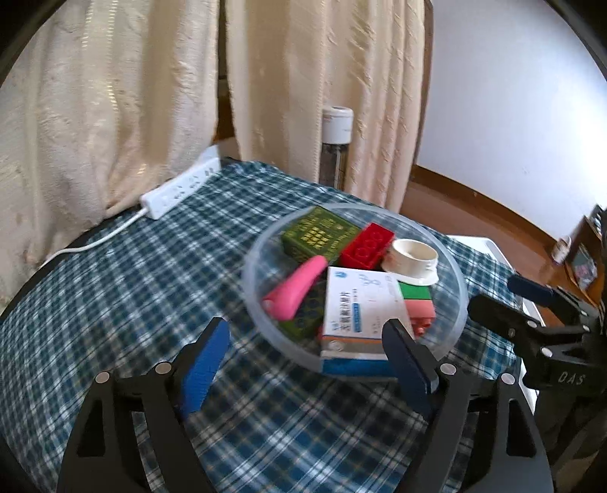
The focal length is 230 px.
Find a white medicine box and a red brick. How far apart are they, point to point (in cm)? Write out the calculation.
White medicine box: at (360, 303), depth ≈ 16.7 cm
Red brick: at (366, 245), depth ≈ 23.6 cm
Gap in the image plane ≈ 5.2 cm
Depth gap = 23.6 − 16.7 = 6.9 cm
Total distance = √(gap in the image plane² + depth gap²) = √(5.2² + 6.9²) = 8.6 cm
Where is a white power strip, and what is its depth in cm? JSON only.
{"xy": [182, 188], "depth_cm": 36.8}
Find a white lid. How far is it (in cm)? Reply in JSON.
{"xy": [412, 262], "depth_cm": 20.0}
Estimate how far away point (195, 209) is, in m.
0.351
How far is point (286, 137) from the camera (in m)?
0.510
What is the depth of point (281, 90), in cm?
43.0
